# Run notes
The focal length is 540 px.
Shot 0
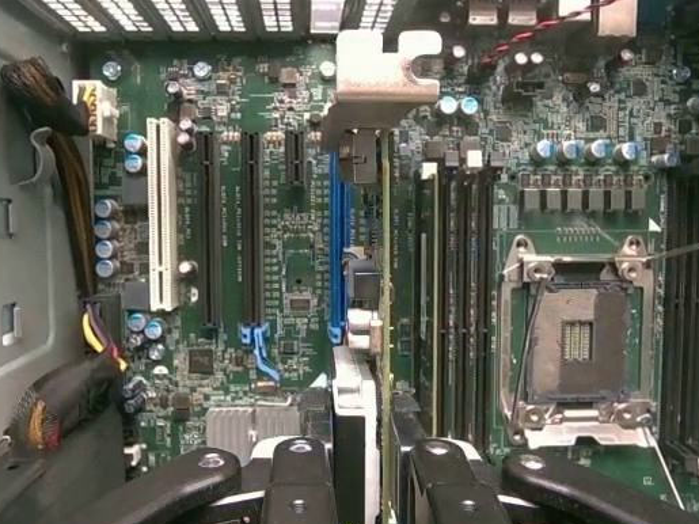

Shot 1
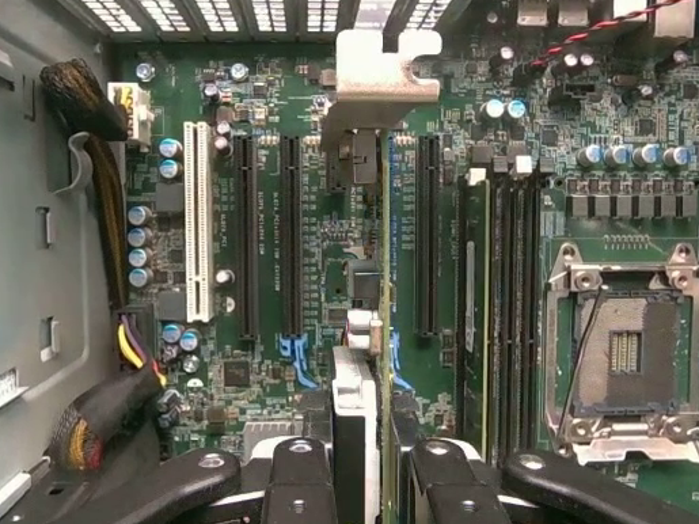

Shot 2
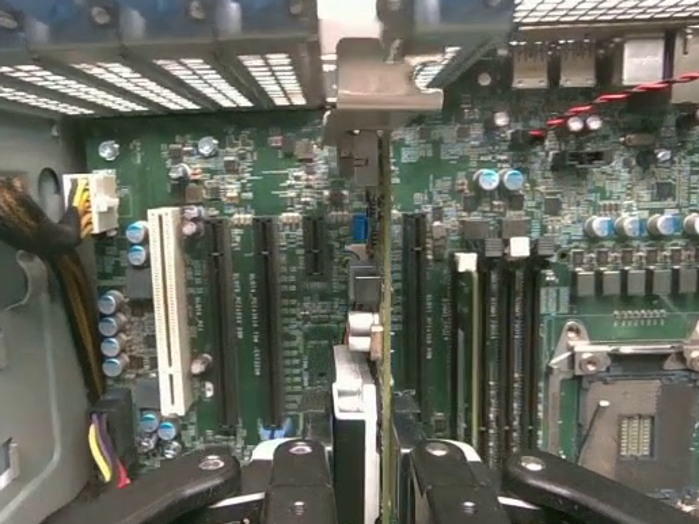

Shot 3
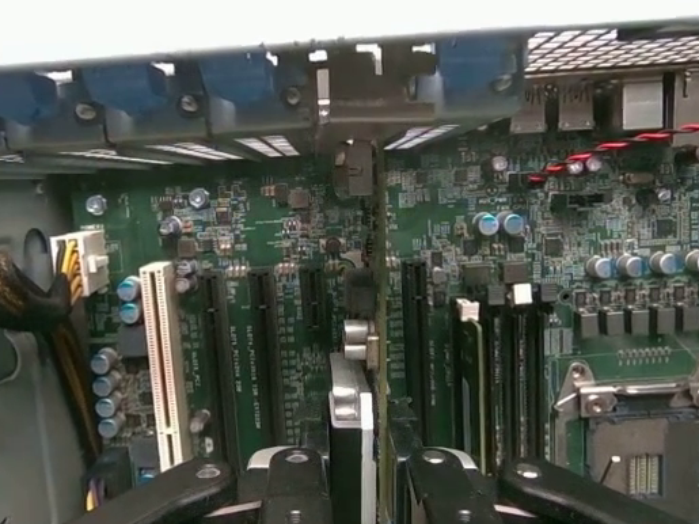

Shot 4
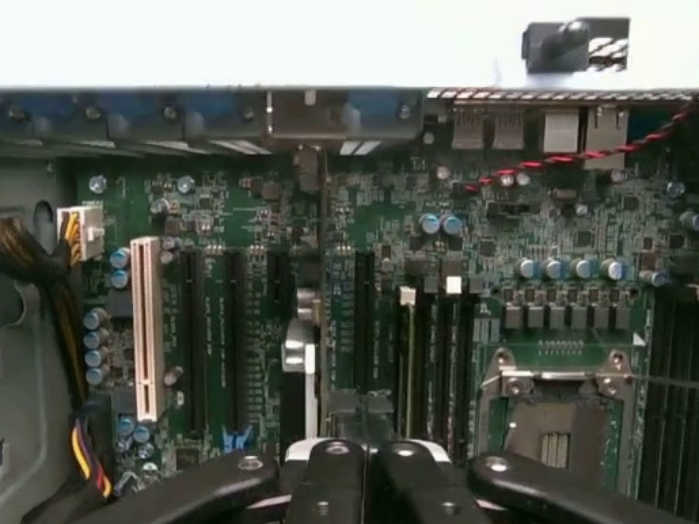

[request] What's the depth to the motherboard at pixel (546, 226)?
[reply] 0.255 metres.
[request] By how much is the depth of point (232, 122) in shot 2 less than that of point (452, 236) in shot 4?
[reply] 0.037 metres.
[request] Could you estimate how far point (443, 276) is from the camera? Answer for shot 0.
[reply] 0.255 metres.
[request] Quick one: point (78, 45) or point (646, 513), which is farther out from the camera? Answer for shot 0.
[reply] Point (78, 45).
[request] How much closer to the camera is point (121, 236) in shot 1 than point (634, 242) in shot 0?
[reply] 0.035 metres.
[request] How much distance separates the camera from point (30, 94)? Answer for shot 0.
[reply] 0.173 metres.
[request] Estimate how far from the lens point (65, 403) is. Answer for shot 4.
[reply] 0.252 metres.
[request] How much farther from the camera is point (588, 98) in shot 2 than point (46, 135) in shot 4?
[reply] 0.077 metres.
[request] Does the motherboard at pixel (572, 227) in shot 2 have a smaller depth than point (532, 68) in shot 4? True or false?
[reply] False.
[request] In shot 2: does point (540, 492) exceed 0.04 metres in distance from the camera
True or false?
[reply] True.
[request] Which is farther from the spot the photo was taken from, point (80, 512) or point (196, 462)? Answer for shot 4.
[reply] Point (196, 462).
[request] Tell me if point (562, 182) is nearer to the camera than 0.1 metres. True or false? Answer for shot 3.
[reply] False.
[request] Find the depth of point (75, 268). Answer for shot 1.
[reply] 0.203 metres.
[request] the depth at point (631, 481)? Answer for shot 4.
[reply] 0.275 metres.
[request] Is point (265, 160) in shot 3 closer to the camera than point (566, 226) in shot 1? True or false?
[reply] True.
